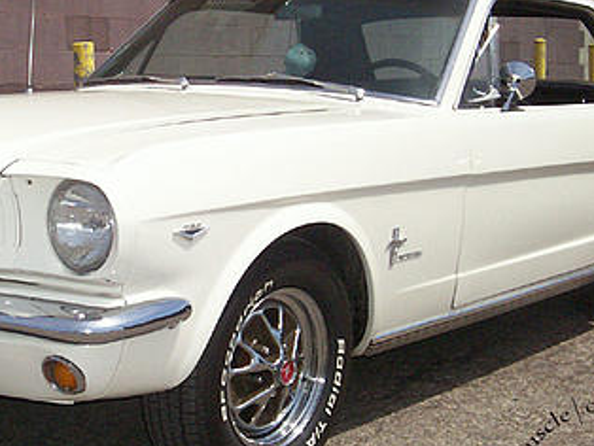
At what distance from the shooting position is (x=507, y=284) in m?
4.17

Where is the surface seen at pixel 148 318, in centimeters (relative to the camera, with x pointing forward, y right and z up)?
(270, -33, -22)

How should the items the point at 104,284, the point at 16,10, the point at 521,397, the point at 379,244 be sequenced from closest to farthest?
the point at 104,284 < the point at 379,244 < the point at 521,397 < the point at 16,10

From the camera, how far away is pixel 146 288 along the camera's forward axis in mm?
2752

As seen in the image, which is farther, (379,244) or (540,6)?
(540,6)

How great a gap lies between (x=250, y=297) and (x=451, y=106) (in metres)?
1.19

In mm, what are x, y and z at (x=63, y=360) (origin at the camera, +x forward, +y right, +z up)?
(2643, -517, -305)

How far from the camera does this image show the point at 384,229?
351 centimetres

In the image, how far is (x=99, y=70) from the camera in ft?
15.2

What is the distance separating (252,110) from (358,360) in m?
1.50

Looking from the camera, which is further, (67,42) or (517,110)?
(67,42)

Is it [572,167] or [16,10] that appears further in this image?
[16,10]

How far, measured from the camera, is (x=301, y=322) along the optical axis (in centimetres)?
334

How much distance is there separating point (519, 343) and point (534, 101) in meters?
0.99

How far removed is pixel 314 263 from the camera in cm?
327

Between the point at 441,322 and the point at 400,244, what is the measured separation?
40 cm

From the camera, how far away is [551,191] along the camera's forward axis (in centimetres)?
437

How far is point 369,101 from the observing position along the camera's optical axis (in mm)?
3877

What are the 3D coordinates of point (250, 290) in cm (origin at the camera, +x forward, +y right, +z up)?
(305, -12, -17)

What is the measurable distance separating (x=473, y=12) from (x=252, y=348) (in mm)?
1617

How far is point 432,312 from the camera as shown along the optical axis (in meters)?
3.79

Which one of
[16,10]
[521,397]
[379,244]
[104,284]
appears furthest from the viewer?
[16,10]

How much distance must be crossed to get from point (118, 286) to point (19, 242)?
10.2 inches
